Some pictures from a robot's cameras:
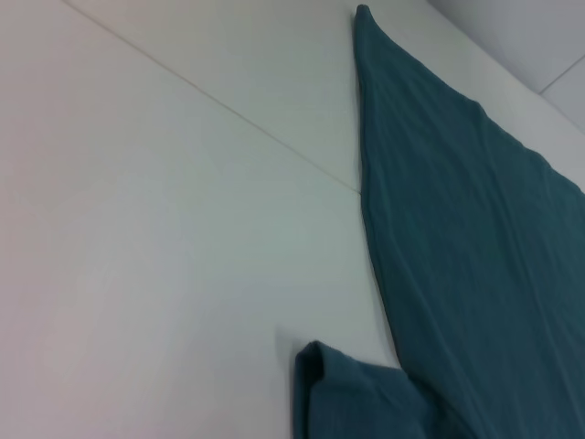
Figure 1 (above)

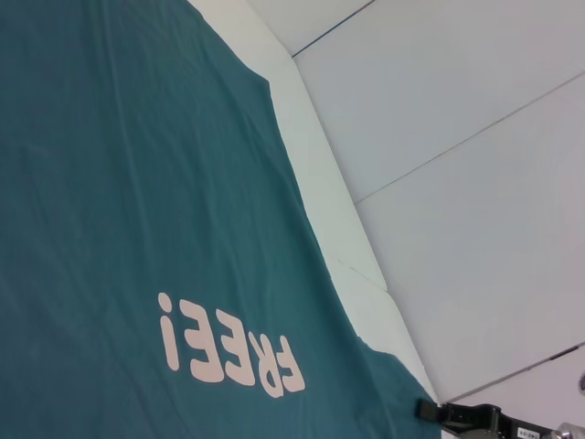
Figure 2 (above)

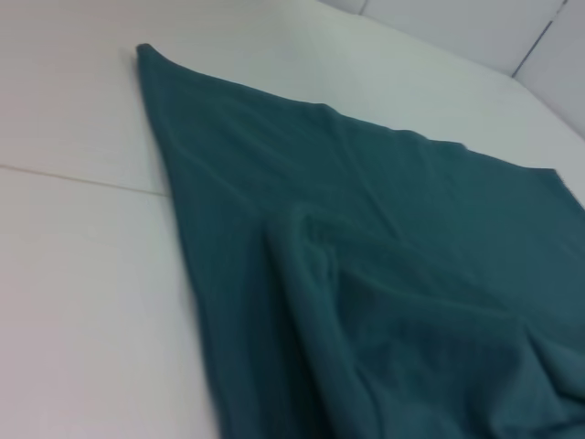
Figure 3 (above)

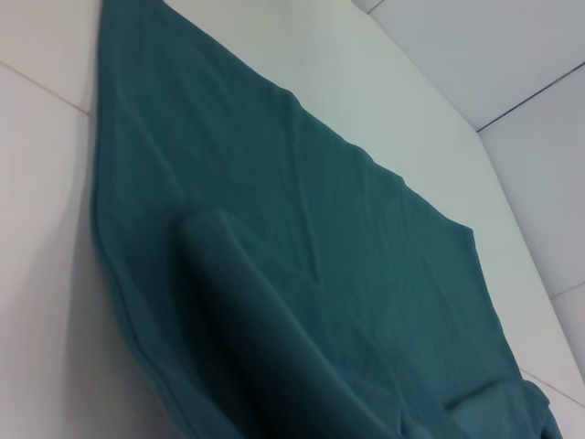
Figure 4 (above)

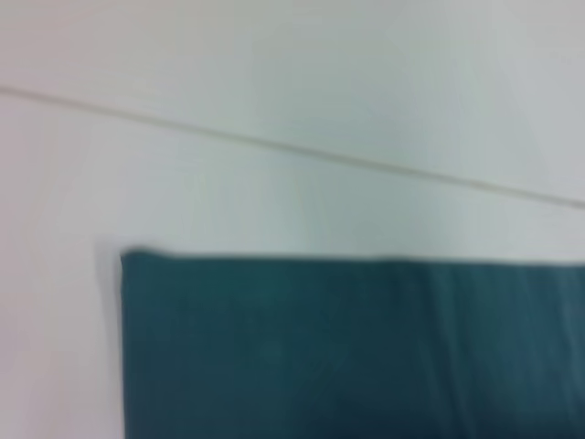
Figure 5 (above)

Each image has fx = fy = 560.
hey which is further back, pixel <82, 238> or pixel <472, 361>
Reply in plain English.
Comparing pixel <82, 238> with pixel <472, 361>, the object at greater depth is pixel <472, 361>.

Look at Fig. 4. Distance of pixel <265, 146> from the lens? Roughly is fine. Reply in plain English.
Pixel <265, 146> has a depth from the camera of 44 cm.

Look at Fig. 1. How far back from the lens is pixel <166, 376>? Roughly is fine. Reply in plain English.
Seen from the camera, pixel <166, 376> lies at a depth of 20 cm.

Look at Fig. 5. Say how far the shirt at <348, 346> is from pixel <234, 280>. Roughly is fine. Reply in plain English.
Going straight from the shirt at <348, 346> to pixel <234, 280> covers 7 cm.

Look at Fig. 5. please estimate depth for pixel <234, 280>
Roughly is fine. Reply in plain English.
Looking through the camera, pixel <234, 280> is about 29 cm away.

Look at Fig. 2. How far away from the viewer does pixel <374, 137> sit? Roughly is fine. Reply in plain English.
Measured from the camera, pixel <374, 137> is 105 cm away.

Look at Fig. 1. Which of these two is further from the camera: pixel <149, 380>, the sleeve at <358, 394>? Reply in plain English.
Out of pixel <149, 380> and the sleeve at <358, 394>, the one further from the camera is the sleeve at <358, 394>.

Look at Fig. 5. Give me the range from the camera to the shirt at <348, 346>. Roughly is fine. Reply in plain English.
The camera sees the shirt at <348, 346> at a depth of 30 cm.

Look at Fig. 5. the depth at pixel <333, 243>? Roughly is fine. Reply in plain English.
Looking through the camera, pixel <333, 243> is about 33 cm away.

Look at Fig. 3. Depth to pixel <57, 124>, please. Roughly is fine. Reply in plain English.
Seen from the camera, pixel <57, 124> lies at a depth of 34 cm.

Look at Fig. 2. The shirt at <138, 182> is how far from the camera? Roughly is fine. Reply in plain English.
Seen from the camera, the shirt at <138, 182> lies at a depth of 38 cm.

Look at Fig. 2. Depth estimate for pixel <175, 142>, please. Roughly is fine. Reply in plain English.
From where the picture was taken, pixel <175, 142> is about 47 cm away.

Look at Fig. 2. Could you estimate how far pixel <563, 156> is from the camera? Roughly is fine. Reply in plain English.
The scene depth at pixel <563, 156> is 86 cm.

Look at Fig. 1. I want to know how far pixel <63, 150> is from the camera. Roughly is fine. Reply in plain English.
The scene depth at pixel <63, 150> is 23 cm.

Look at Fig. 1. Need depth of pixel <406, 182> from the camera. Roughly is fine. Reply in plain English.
In camera coordinates, pixel <406, 182> has a depth of 42 cm.

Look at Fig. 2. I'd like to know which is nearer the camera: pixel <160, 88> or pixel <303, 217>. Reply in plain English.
When pixel <160, 88> and pixel <303, 217> are compared by distance to the camera, the closer is pixel <160, 88>.

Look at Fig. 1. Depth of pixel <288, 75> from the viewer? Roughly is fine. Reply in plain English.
Pixel <288, 75> has a depth from the camera of 41 cm.

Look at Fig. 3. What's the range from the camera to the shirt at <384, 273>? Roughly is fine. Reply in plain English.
The distance from the camera to the shirt at <384, 273> comes out to 37 cm.

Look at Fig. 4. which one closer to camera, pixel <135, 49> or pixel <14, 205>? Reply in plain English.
Between pixel <135, 49> and pixel <14, 205>, the one that comes first in depth is pixel <14, 205>.

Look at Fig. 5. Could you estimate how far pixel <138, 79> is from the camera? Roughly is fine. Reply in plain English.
From the lens, pixel <138, 79> is about 32 cm away.

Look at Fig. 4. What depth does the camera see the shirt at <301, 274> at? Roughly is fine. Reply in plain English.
The distance from the camera to the shirt at <301, 274> is 38 cm.

